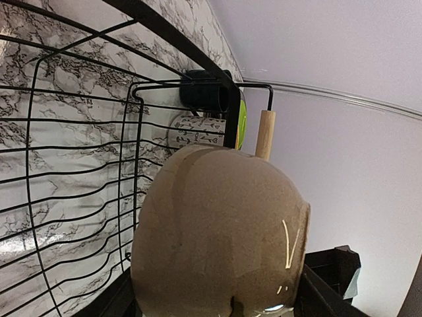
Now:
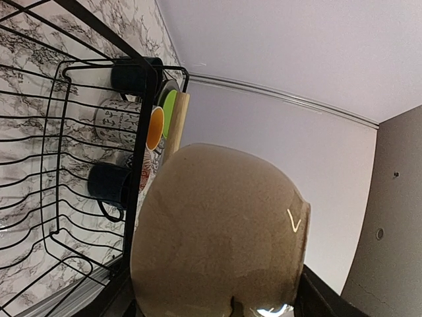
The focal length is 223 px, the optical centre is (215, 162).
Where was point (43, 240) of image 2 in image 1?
[120, 264]
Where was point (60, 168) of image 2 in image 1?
[138, 191]
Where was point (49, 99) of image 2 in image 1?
[123, 123]
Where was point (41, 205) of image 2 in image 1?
[119, 230]
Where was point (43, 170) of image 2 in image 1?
[121, 195]
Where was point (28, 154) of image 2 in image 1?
[105, 181]
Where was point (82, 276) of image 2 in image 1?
hidden
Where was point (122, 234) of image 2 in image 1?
hidden
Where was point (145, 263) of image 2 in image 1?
on the gripper
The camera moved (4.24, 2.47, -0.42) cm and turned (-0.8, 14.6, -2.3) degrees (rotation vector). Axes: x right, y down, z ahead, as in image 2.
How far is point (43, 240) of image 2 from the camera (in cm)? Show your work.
Same point in image 1: (120, 264)
Lens distortion: too large to triangulate
Depth by eye ~ 28.1 cm
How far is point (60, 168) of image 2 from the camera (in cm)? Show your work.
Same point in image 1: (138, 191)
Lens distortion: too large to triangulate
Depth by eye ~ 31.4 cm
